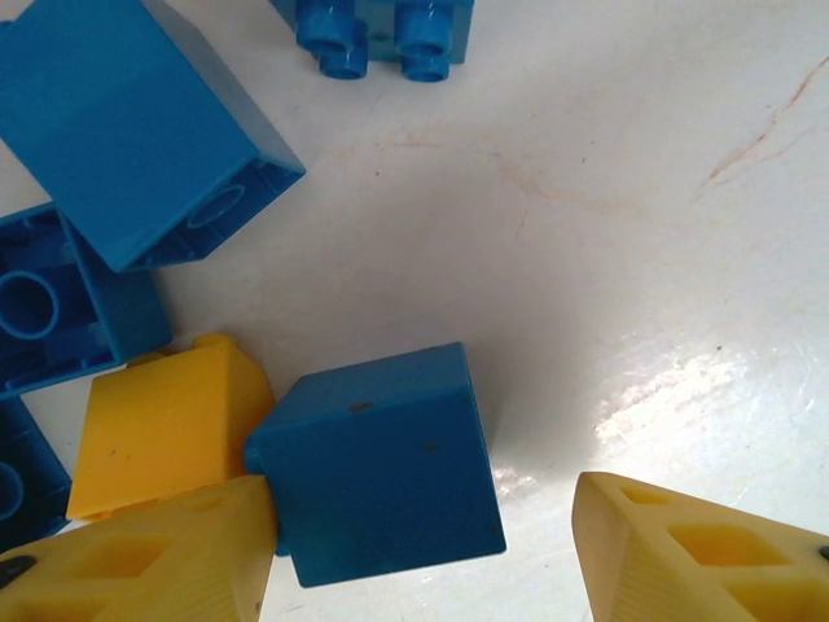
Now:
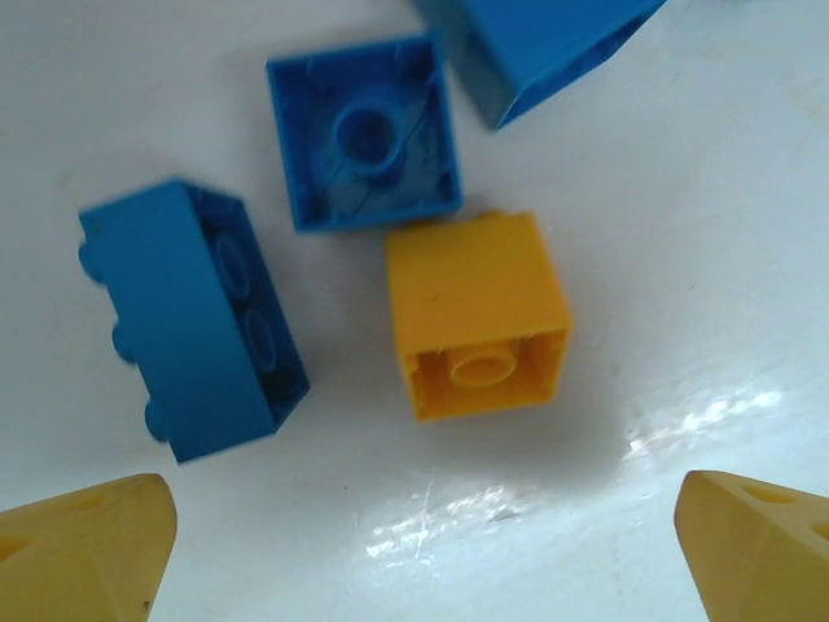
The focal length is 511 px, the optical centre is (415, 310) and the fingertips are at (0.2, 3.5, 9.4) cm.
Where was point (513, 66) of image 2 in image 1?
[104, 254]
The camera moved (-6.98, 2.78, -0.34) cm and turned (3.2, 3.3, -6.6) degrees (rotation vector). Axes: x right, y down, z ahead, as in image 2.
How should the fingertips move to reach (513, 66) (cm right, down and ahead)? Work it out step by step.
In image 1: (104, 254)
Lens distortion: small
Without the rotation = (104, 254) rotated by (-3.2, -3.3, 6.6) degrees = (72, 243)
Parallax in x = 72 - 513 = -441 px
Pixels from centre = 72 - 415 = -343 px
Depth = (focal length * move right - pixels from centre * move ahead) / parallax = (511 * (-6.98) - (-343) * (-0.34)) / (-441) = (-3566.78 - 116.62) / (-441) = -3683.4 / (-441) = 8.4 cm
Right of the camera = (x - centre x) * depth / focal length = (513 - 415) * 8.4 / 511 = 1.6 cm
Down from the camera = (y - centre y) * depth / focal length = (66 - 310) * 8.4 / 511 = -4.0 cm
From the fingertips = (right, down, depth) - fingertips = (1.6, -4.0, 8.4) - (0.2, 3.5, 9.4) = (1.4, -7.5, -1.0) cm
Between the fingers? no
